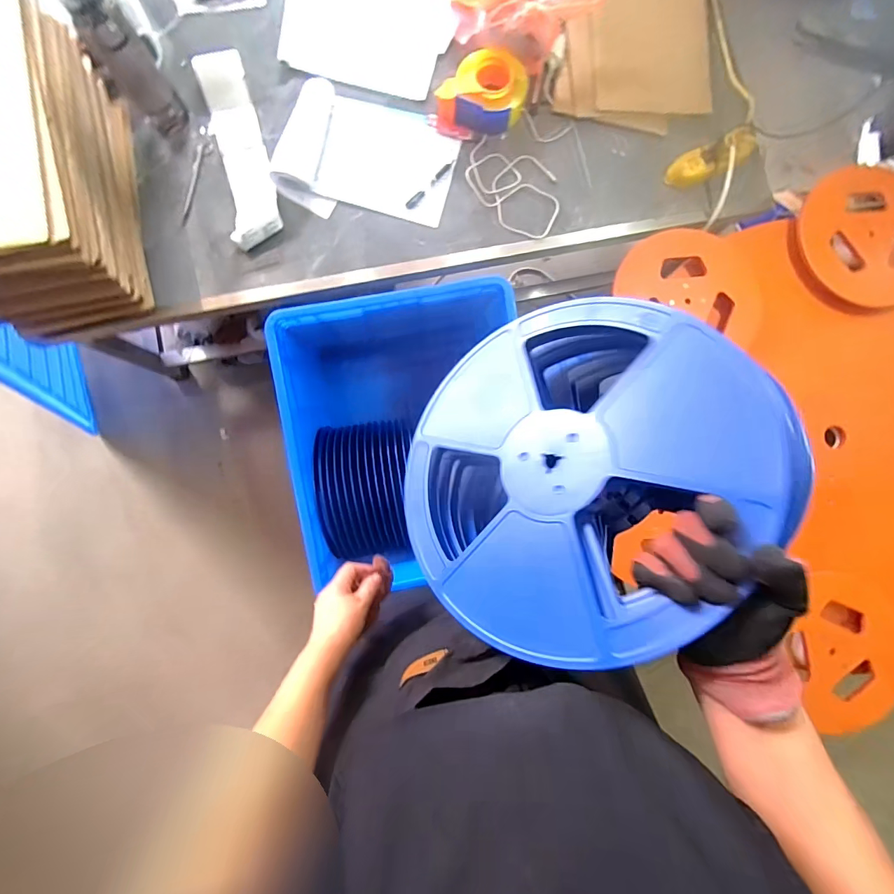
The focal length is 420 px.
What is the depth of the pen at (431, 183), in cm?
86.3
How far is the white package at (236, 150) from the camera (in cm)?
83.7
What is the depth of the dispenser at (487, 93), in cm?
84.6
